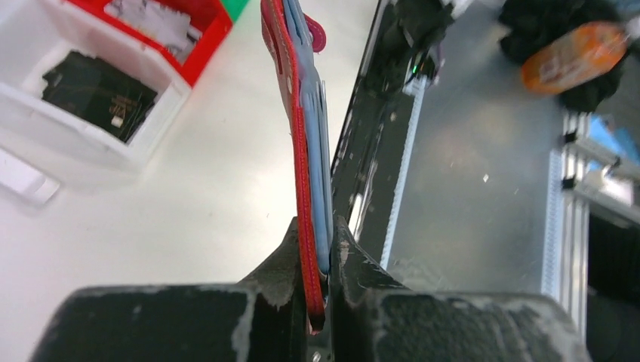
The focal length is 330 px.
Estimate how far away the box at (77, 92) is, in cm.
39.2
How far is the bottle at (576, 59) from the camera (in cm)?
64.7
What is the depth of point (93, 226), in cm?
38.3
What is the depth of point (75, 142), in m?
0.394
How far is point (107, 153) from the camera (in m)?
0.404
